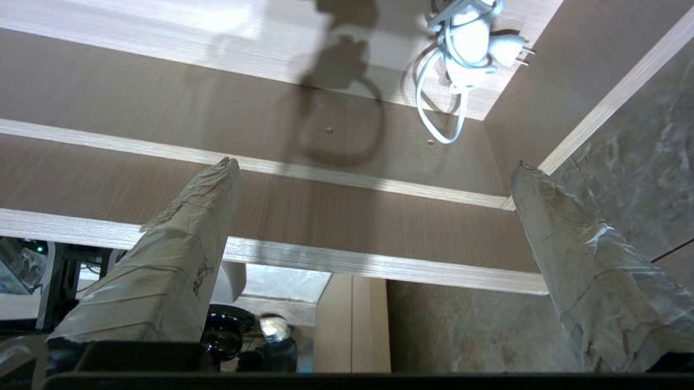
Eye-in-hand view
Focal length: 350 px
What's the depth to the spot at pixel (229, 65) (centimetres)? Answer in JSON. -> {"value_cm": 36.5}
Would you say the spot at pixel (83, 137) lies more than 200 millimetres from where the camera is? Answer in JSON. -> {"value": true}
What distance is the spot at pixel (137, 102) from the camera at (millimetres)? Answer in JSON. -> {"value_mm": 324}
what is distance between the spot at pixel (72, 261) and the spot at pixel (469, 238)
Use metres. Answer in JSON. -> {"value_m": 0.791}
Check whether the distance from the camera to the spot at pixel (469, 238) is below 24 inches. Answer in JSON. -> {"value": true}
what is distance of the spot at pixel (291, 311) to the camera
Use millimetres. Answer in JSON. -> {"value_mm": 1222}
